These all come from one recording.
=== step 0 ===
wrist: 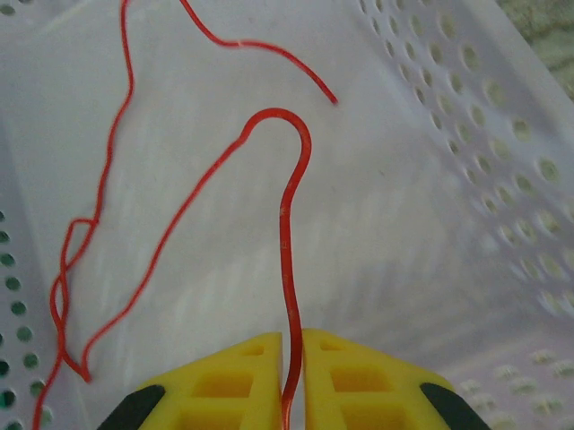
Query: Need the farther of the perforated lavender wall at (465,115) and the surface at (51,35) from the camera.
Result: The surface at (51,35) is further.
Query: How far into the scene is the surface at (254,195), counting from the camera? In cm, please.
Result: Its depth is about 19.2 cm.
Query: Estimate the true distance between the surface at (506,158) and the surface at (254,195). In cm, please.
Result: Close to 11.9 cm.
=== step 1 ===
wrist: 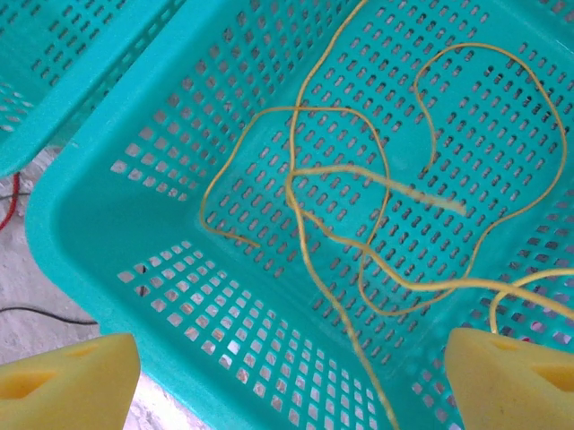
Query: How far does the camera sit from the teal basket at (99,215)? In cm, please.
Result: Looks like 17.0 cm.
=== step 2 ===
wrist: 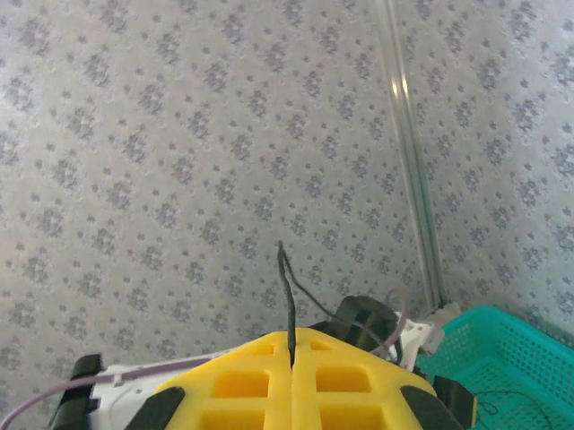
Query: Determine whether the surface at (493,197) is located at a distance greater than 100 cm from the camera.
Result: No.
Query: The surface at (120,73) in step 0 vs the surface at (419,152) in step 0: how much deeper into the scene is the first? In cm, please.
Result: Something like 5.1 cm.
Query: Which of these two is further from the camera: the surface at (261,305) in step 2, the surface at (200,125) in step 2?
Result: I think the surface at (261,305) in step 2.
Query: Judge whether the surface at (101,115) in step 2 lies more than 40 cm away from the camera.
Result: Yes.
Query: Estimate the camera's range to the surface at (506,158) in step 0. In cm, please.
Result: That's 11.8 cm.
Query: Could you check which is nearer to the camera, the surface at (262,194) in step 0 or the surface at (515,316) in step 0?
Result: The surface at (515,316) in step 0 is nearer.
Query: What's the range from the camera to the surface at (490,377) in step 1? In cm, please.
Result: It's roughly 7.5 cm from the lens.
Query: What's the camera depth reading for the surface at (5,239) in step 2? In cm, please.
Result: It's 56.1 cm away.
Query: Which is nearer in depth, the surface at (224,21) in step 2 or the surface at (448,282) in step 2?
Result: The surface at (224,21) in step 2 is closest.
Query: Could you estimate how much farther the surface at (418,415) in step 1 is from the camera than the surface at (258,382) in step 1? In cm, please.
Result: Just about 4.7 cm.
